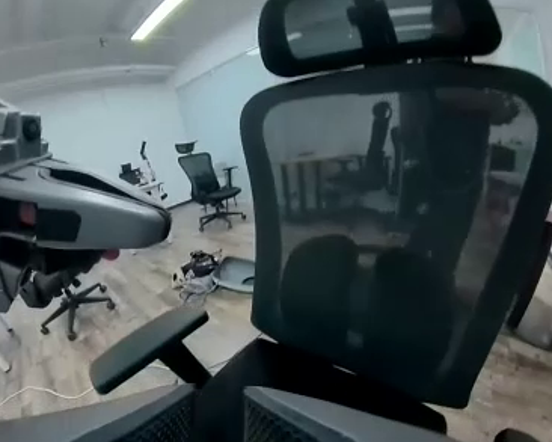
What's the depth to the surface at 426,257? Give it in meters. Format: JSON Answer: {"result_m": 0.322}
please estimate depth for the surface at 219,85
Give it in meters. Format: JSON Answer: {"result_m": 3.508}
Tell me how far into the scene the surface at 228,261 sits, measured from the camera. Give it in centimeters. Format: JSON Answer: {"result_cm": 168.0}
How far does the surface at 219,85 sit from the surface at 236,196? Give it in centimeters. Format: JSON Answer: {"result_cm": 184.1}
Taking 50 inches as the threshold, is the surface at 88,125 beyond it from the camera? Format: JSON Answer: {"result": true}
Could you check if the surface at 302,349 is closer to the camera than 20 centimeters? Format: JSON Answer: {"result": false}
